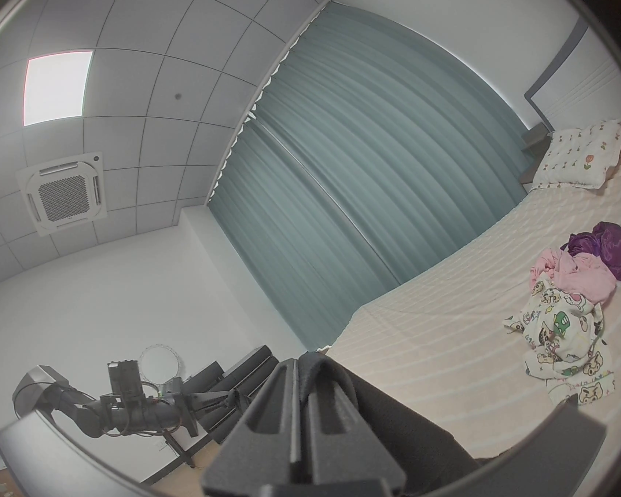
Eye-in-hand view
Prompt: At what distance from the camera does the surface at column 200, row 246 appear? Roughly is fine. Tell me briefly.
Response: The camera is 249 cm from the surface at column 200, row 246.

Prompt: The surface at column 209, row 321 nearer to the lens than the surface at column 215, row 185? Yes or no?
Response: yes

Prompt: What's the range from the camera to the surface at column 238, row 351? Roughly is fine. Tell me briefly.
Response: Estimated at 222 cm.

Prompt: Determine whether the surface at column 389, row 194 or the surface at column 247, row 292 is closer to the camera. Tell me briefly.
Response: The surface at column 389, row 194.

